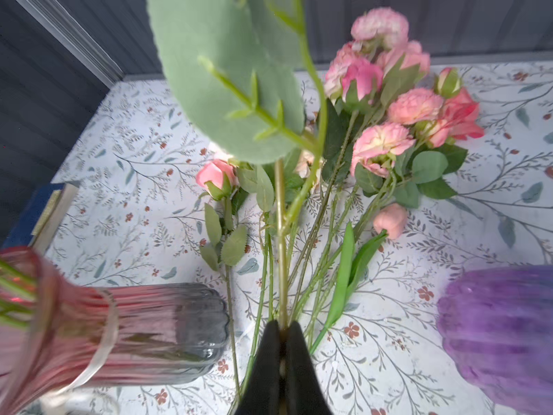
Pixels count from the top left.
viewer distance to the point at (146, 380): 20.2 centimetres.
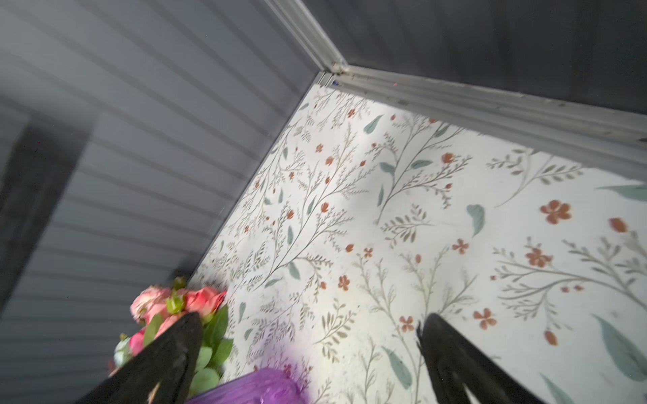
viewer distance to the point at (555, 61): 19.6 centimetres.
